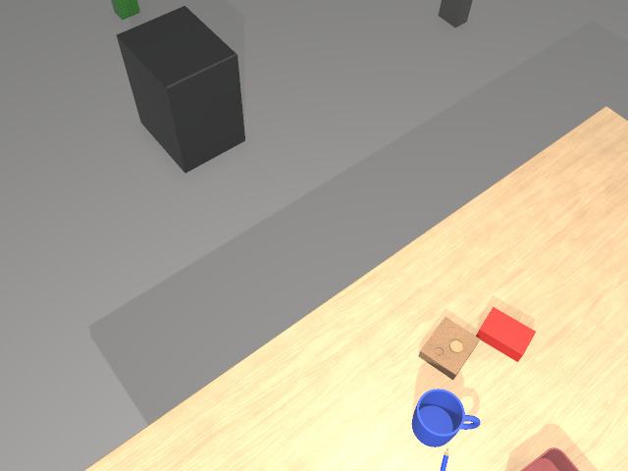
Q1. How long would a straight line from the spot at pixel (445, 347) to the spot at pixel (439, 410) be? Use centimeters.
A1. 11 centimeters

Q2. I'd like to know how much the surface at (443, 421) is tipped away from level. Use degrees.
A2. 0 deg

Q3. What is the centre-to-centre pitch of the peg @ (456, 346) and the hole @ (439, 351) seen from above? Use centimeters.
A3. 3 centimeters

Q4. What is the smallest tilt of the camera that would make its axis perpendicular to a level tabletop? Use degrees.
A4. 34 deg

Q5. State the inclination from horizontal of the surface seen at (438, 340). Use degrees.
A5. 0 deg

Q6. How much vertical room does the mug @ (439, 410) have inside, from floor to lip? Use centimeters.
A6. 7 centimeters

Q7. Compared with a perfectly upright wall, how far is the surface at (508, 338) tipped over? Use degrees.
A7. 89 deg

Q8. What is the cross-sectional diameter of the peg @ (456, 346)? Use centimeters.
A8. 2 centimeters

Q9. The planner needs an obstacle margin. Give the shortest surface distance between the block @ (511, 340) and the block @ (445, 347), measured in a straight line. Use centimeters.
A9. 1 centimeter

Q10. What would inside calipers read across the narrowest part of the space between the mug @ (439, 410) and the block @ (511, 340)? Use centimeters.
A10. 16 centimeters

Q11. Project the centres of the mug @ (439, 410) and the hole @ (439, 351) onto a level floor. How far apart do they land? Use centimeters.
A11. 13 centimeters

